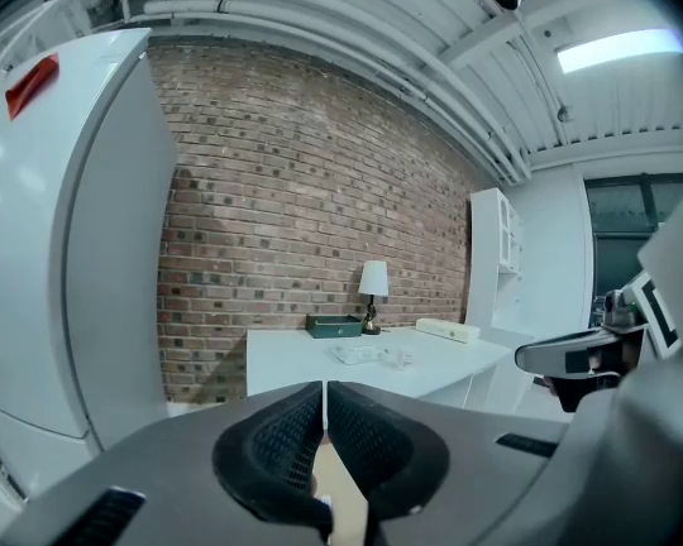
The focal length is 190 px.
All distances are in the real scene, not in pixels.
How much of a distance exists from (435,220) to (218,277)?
1606mm

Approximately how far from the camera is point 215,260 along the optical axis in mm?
763

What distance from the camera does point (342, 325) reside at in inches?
35.15

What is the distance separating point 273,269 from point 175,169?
2.270ft

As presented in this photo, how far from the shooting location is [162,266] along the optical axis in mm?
644

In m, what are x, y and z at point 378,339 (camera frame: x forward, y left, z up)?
(0.930, -0.193, -0.334)

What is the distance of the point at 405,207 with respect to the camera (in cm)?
133.9

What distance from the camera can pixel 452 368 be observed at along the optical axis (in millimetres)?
612

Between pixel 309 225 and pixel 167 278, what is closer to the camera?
pixel 167 278

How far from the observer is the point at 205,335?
73.2 centimetres

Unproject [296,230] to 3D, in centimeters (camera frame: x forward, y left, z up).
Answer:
(95.0, 22.6, 21.8)

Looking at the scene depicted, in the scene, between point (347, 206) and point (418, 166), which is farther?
point (418, 166)

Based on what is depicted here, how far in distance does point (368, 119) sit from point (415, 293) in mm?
1321

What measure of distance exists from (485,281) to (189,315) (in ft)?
7.14

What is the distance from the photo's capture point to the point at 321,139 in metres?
1.02

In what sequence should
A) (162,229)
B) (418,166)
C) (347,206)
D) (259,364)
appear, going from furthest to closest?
1. (418,166)
2. (347,206)
3. (162,229)
4. (259,364)

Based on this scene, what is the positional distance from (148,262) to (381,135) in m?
1.57

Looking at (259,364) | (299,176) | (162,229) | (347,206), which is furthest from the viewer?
(347,206)

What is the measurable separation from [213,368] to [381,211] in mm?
1322

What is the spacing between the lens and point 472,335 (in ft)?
3.18

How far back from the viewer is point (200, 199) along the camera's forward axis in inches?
28.48

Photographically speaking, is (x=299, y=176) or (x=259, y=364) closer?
(x=259, y=364)

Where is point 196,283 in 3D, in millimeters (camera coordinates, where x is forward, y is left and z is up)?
(721, 646, -39)
